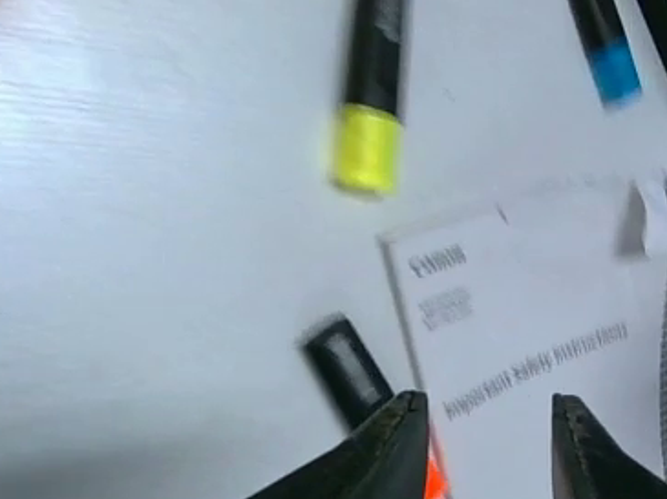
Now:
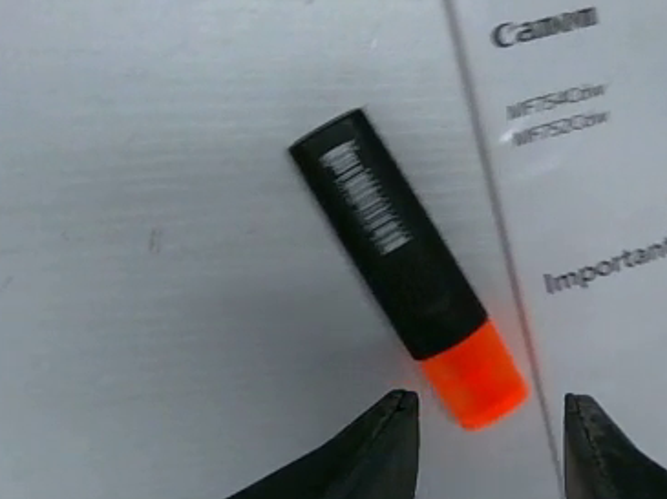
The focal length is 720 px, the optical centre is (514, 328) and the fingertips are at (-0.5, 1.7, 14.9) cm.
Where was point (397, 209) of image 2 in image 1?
[368, 371]
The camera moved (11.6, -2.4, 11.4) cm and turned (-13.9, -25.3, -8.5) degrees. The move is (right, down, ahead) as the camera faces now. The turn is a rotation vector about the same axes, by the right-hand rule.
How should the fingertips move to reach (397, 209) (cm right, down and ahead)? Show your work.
Match in image 1: (368, 371)
Lens distortion: small
Corrected for the turn = (368, 371) rotated by (13.9, 25.3, 8.5) degrees = (701, 194)
Shift in x = 701 − 397 = 304 px
Pixels from centre = 701 − 514 = 187 px
Depth = (focal length × move right − pixels from centre × move ahead) ÷ shift = (720 × 11.6 − 187 × 11.4) ÷ 304 = (8352 − 2131.8) ÷ 304 = 6220.2 ÷ 304 = 20.5 cm
Right of the camera = (x − centre x) × depth ÷ focal length = (397 − 514) × 20.5 ÷ 720 = -3.3 cm
Down from the camera = (y − centre y) × depth ÷ focal length = (209 − 328) × 20.5 ÷ 720 = -3.4 cm
Offset = (right, down, depth) − fingertips = (-3.3, -3.4, 20.5) − (-0.5, 1.7, 14.9) = (-2.8, -5.1, 5.6) cm
Would the fingertips close on that exact spot? no
